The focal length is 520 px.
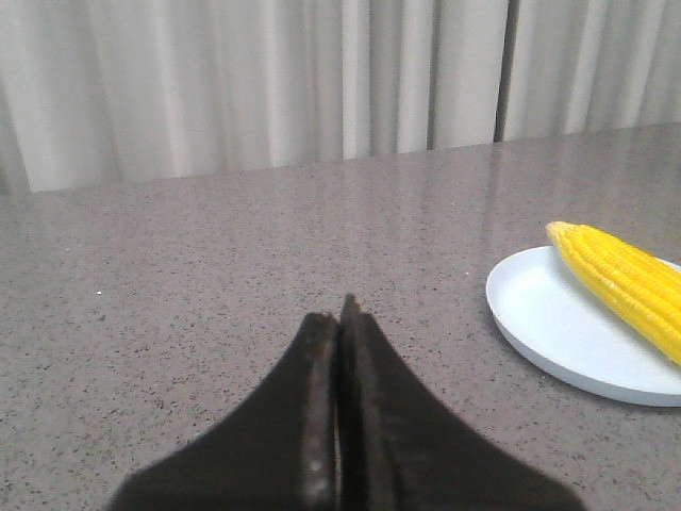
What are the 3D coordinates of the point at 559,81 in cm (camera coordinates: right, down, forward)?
(34.4, -23.7, 82.9)

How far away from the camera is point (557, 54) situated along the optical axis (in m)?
0.807

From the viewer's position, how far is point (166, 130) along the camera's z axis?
0.692m

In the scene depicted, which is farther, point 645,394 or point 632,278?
point 632,278

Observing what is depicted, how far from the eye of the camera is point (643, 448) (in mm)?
292

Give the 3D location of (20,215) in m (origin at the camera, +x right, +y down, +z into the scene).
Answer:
(-0.371, -0.019, 0.609)

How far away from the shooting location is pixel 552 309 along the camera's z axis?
0.408m

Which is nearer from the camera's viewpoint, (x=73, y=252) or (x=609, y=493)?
(x=609, y=493)

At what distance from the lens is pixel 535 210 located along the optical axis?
586 millimetres

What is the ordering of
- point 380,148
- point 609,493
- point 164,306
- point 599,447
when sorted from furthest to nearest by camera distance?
point 380,148 > point 164,306 > point 599,447 > point 609,493

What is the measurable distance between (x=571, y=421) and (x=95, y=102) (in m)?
0.630

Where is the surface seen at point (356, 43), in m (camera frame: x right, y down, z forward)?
(0.021, -0.252, 0.700)

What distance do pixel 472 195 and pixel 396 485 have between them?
23.47 inches

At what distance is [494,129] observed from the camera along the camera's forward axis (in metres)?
0.822

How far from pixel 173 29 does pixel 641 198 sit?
59.0cm

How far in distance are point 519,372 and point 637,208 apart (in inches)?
13.24

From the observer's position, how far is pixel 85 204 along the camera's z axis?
635 mm

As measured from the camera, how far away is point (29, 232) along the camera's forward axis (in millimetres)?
567

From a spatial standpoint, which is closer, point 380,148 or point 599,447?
point 599,447

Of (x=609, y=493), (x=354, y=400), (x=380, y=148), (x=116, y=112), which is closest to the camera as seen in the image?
(x=354, y=400)

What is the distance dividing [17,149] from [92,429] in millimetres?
484

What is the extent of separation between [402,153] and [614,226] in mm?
327

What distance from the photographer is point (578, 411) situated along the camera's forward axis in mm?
318
